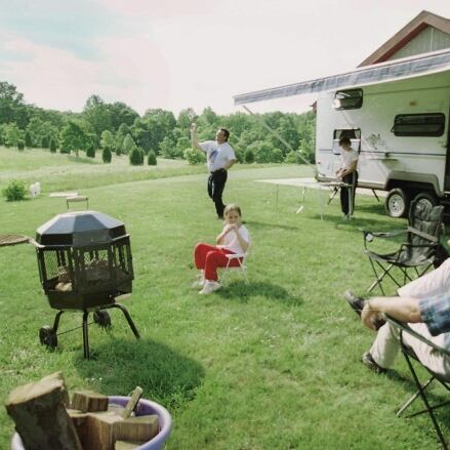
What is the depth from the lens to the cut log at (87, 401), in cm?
220.1
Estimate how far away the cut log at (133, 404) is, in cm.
214.5
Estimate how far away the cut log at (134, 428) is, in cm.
203.1
